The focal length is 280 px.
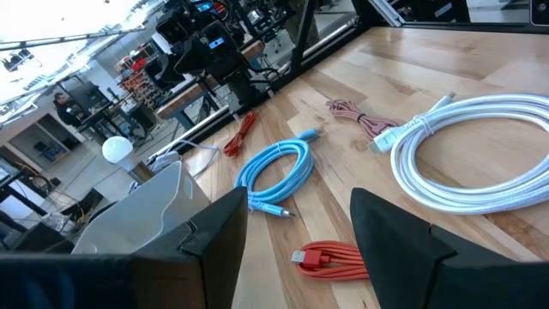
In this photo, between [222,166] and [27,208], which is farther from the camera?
[27,208]

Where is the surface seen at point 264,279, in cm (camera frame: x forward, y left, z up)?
(28.7, 1.2, -12.7)

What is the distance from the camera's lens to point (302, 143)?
40.3 centimetres

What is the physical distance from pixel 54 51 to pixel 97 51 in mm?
597

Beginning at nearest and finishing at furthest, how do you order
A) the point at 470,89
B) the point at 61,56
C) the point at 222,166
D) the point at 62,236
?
1. the point at 470,89
2. the point at 222,166
3. the point at 62,236
4. the point at 61,56

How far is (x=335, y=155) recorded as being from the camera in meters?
0.381

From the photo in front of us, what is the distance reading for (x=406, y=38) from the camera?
0.549 metres

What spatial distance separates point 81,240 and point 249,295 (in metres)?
0.316

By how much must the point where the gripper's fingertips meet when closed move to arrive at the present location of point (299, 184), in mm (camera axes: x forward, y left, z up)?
(257, -21, -17)

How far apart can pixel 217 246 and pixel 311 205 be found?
27.4 centimetres

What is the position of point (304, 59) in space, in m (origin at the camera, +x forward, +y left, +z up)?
(0.740, -0.077, 0.259)

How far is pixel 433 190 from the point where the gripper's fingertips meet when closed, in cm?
18.0

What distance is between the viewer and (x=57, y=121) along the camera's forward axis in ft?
15.178

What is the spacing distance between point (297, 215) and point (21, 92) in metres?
5.772

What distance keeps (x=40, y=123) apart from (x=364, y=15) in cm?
557.2

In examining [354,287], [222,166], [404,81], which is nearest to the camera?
[354,287]

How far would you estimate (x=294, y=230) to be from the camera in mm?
317

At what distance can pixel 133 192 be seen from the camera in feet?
1.508

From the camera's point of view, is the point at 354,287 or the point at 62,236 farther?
the point at 62,236

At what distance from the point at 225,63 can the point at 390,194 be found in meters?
0.515

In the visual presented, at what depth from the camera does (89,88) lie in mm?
4744

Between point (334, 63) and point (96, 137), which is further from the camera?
point (96, 137)

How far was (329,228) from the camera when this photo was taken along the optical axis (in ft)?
0.952

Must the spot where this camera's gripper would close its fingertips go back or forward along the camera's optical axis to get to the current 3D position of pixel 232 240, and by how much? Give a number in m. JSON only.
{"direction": "back", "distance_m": 0.027}

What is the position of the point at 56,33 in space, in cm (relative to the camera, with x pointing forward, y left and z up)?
(435.6, 349.3, 195.2)

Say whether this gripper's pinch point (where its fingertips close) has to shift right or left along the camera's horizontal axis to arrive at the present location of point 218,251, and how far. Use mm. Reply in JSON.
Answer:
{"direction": "left", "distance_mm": 24}

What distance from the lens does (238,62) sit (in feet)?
2.200
